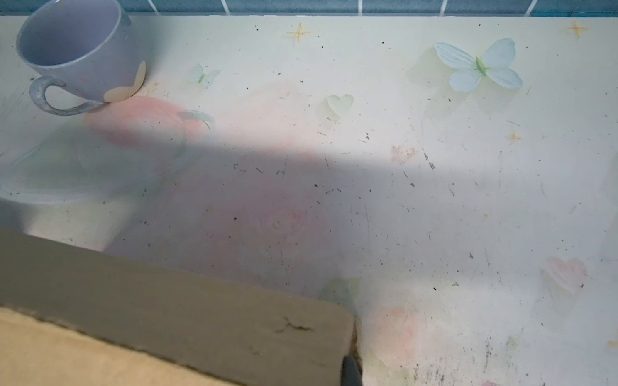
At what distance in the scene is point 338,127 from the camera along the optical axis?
1.150ft

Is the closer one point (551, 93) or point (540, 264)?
point (540, 264)

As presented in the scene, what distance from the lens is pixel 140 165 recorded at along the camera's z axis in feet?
1.206

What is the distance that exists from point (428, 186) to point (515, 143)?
0.116 m

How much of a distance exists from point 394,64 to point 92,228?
1.358 feet

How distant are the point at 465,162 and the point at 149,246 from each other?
362 mm

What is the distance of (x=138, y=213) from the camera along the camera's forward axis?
1.117ft

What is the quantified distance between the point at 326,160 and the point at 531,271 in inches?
9.33

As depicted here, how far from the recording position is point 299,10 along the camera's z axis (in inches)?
18.67

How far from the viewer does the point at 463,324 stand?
0.241m

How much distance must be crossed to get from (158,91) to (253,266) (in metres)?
0.278

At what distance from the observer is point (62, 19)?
39.7 cm

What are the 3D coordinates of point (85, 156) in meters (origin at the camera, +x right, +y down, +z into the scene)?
(-0.278, -0.041, 0.386)

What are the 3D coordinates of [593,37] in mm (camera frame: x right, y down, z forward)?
(380, -195, 354)

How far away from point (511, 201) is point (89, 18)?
554mm

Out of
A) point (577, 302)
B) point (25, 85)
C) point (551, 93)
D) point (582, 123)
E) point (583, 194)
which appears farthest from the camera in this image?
point (25, 85)

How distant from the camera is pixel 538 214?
10.70 inches

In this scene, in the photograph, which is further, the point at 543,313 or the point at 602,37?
the point at 602,37

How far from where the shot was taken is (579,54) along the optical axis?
0.346m

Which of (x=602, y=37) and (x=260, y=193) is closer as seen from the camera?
(x=260, y=193)

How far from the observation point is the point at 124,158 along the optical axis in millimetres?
376

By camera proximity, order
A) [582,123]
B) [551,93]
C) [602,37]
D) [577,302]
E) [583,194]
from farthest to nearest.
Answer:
[602,37] → [551,93] → [582,123] → [583,194] → [577,302]

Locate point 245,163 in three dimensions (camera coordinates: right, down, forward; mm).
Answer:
(-74, -31, 348)
